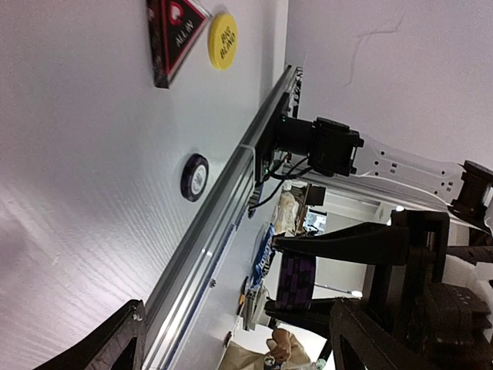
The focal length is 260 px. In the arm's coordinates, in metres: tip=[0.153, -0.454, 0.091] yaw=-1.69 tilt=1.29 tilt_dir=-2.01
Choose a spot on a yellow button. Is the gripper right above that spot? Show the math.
Yellow button: at (223, 35)
Where the gripper would land: (78, 253)
Gap right in the picture ≈ 0.179 m
Gap up in the picture ≈ 0.058 m
Picture right, in the arm's axes = (cos(yaw), sin(yaw)) = (cos(-1.69), sin(-1.69)) = (-0.119, -0.993)
Picture up, in the arm's axes = (-sin(yaw), cos(yaw)) = (0.993, -0.119)
Move = gap right · picture right + gap up · picture up = 0.179 · (-0.119, -0.993) + 0.058 · (0.993, -0.119) = (0.036, -0.185) m
New position = tip + move = (0.153, -0.454) + (0.036, -0.185) = (0.189, -0.639) m
Length of the move = √(0.036² + (-0.185)²) = 0.188 m
Lined up (within 0.02 m)? 0.188 ≥ 0.02, so no
